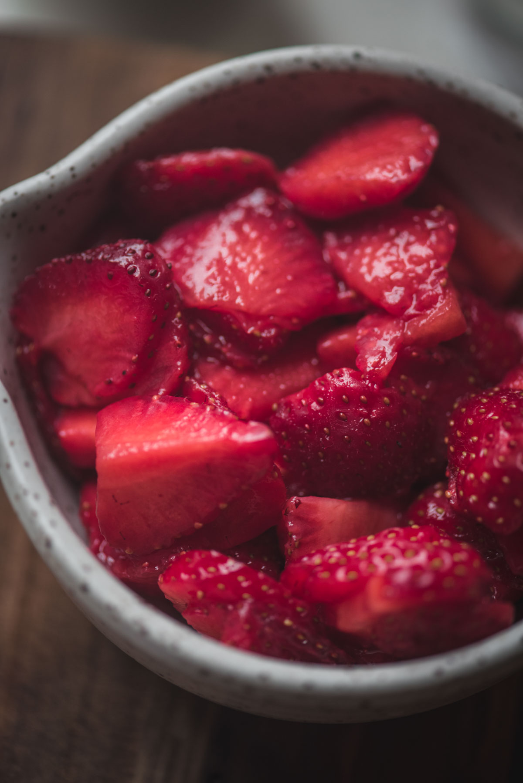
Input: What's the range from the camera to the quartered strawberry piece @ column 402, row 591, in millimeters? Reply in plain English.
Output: The quartered strawberry piece @ column 402, row 591 appears at a camera distance of 131 mm.
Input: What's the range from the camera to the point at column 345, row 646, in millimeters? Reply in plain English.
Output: The point at column 345, row 646 appears at a camera distance of 147 mm.
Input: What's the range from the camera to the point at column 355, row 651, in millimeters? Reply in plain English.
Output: The point at column 355, row 651 appears at a camera distance of 147 mm.
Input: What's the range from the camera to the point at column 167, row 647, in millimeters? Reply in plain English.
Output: The point at column 167, row 647 appears at a camera distance of 131 mm.
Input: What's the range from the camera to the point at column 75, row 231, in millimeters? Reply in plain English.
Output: The point at column 75, row 231 appears at a camera distance of 173 mm.
